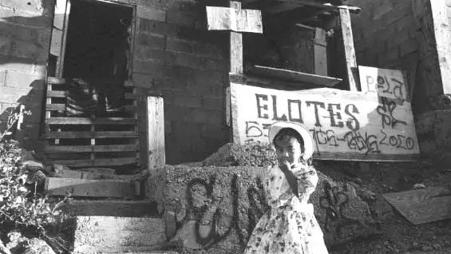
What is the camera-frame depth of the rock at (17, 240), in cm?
362.7
